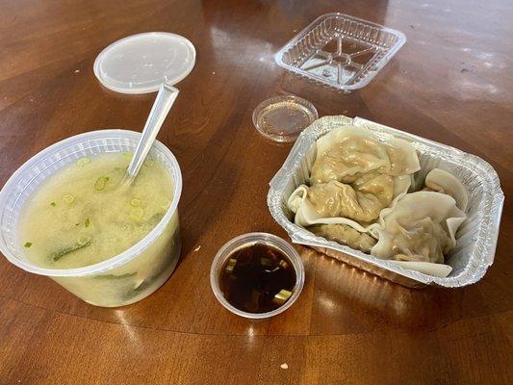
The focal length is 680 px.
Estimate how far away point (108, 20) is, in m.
0.720
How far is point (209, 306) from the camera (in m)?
0.475
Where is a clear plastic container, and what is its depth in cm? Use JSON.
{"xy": [340, 51], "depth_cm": 68.1}
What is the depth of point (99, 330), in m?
0.467
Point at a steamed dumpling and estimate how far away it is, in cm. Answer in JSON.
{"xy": [347, 200], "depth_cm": 50.4}
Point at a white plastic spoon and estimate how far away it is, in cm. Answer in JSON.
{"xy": [151, 128], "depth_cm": 46.4}
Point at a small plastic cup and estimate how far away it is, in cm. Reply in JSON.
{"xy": [245, 243], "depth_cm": 49.5}
